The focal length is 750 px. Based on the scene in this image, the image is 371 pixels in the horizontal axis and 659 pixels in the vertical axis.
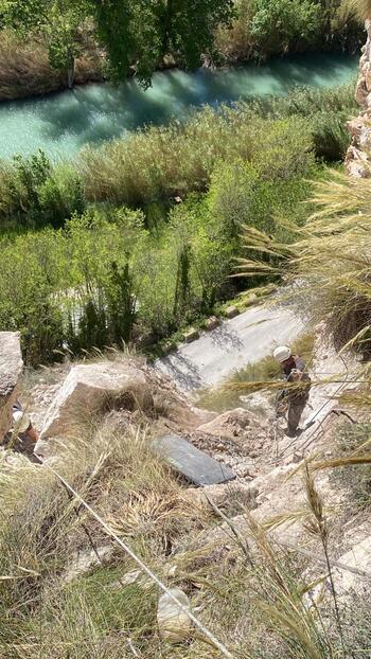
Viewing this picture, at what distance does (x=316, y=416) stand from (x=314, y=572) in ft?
10.0

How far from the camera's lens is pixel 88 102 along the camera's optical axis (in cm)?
1638

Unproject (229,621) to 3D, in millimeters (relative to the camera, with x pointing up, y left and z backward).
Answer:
(-1068, -161, -2754)

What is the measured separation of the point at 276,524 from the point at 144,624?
0.83m

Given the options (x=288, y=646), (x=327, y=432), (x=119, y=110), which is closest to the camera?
(x=288, y=646)

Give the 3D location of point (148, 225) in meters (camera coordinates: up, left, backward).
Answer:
(1.69, 0.59, -12.16)

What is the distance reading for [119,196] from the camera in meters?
12.8

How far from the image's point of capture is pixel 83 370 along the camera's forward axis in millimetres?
6852

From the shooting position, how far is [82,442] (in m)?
4.72

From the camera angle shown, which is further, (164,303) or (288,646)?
(164,303)

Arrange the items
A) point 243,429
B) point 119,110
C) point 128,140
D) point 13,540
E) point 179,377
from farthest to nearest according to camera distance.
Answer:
point 119,110, point 128,140, point 179,377, point 243,429, point 13,540

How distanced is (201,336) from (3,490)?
5.68 meters

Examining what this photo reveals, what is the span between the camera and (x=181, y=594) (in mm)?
3119

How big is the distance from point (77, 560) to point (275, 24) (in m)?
15.7

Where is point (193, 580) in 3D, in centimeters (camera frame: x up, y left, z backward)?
(-112, -4, -338)

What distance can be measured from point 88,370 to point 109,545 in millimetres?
3280

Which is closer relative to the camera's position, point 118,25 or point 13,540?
point 13,540

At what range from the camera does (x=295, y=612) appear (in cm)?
223

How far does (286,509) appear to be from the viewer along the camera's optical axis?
13.1ft

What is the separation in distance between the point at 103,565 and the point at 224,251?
23.0ft

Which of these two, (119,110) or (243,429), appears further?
(119,110)

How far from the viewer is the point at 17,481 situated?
13.7 ft

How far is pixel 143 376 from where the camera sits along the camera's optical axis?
7383 millimetres
